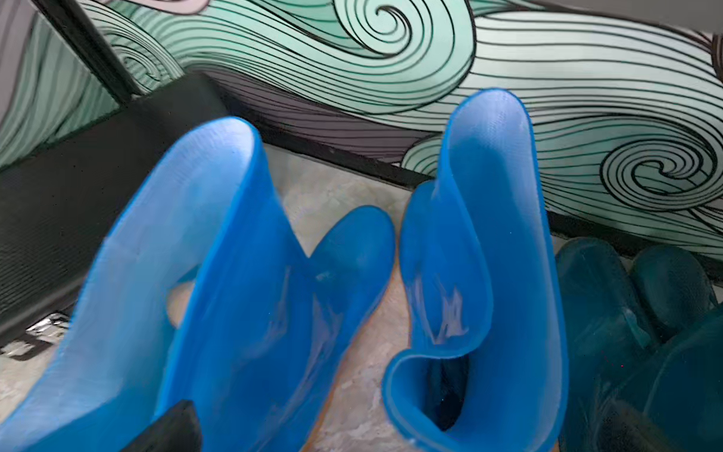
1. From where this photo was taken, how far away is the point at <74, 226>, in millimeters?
It's about 438 mm away.
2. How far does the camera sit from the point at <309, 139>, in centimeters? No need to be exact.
About 56 cm from the camera.
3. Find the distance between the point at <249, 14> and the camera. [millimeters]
It's about 433 mm away.
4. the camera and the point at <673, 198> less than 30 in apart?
yes
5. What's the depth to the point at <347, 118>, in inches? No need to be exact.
About 20 in from the camera.
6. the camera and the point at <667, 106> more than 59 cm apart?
no
